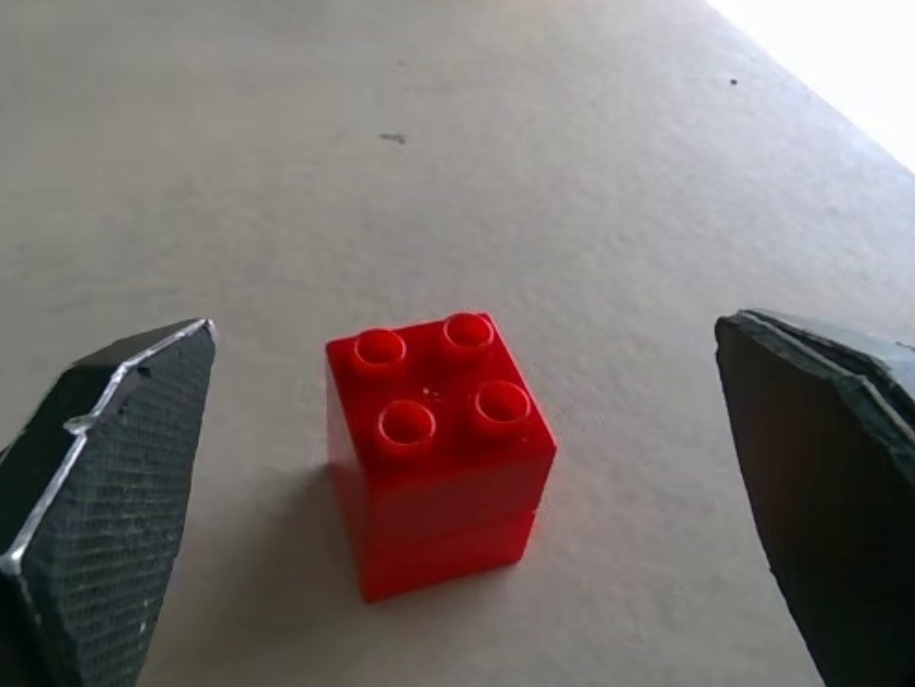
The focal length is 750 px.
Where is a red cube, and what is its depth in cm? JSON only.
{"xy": [440, 442], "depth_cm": 11.8}
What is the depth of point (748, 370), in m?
0.091
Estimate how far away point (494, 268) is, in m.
0.200
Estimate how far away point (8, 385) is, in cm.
16.7
